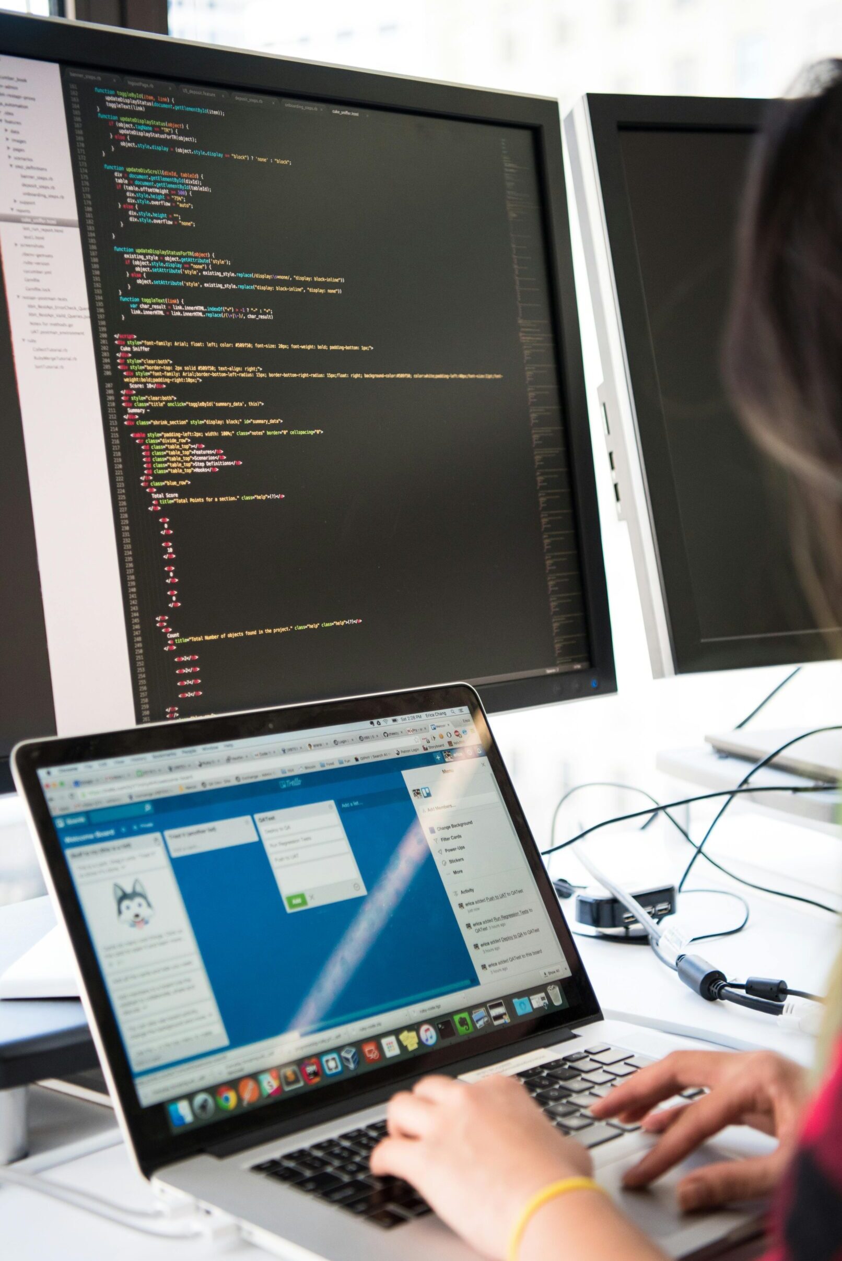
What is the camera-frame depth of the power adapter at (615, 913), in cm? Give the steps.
Edge pixels: (574, 915), (675, 911)
True size across the view: about 8.2 cm
Size in the image = sqrt((675 - 574)^2 + (915 - 911)^2) = 101 px
Focal length: about 990 px
Depth = focal length * true size / size in the image = 990 * 8.2 / 101 = 80.4 cm
